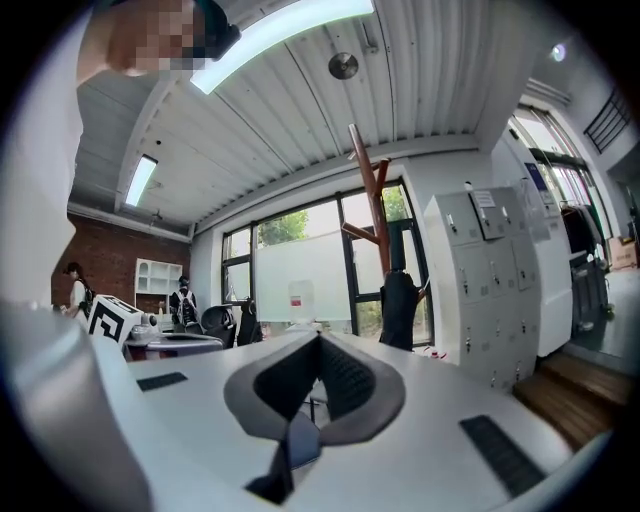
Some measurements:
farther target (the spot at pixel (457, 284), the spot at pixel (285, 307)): The spot at pixel (285, 307)
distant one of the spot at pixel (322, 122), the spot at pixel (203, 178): The spot at pixel (203, 178)
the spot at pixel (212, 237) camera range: 274 centimetres
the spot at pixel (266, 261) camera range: 247 centimetres
